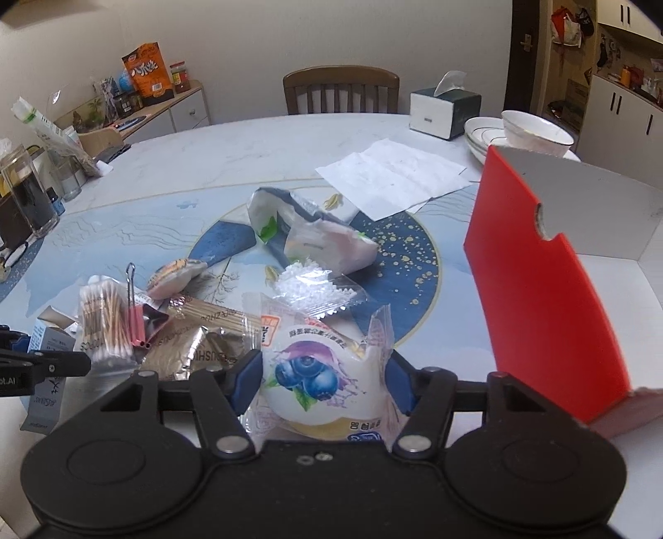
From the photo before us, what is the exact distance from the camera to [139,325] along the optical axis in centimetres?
19.7

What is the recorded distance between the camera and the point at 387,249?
0.286 meters

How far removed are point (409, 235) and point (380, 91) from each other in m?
0.998

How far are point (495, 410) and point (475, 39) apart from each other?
4.507 feet

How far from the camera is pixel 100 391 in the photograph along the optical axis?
0.193 metres

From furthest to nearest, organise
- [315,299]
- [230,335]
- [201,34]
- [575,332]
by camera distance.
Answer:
1. [201,34]
2. [315,299]
3. [230,335]
4. [575,332]

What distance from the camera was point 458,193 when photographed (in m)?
0.349

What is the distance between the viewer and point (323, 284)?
0.220m

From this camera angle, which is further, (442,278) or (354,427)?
(442,278)

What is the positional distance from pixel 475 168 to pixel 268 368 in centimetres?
41.5

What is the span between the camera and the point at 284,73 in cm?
102.7

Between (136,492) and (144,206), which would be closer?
(136,492)

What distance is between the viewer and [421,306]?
0.238m

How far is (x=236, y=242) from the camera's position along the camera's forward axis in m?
0.308

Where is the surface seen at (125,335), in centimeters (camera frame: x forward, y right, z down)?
(20.9, -16.0, 4.2)

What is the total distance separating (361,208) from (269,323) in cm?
22.4

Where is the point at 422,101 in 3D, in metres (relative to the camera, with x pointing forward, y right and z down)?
(0.452, 0.169, -0.316)

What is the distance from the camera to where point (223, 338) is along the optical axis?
0.186 m

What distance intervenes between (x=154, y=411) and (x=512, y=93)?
329.7cm

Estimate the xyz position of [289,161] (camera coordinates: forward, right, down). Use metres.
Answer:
(0.432, -0.052, -0.181)

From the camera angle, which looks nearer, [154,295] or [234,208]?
[154,295]

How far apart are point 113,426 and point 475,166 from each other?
488mm

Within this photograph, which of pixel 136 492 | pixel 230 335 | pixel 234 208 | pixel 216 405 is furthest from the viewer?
pixel 234 208
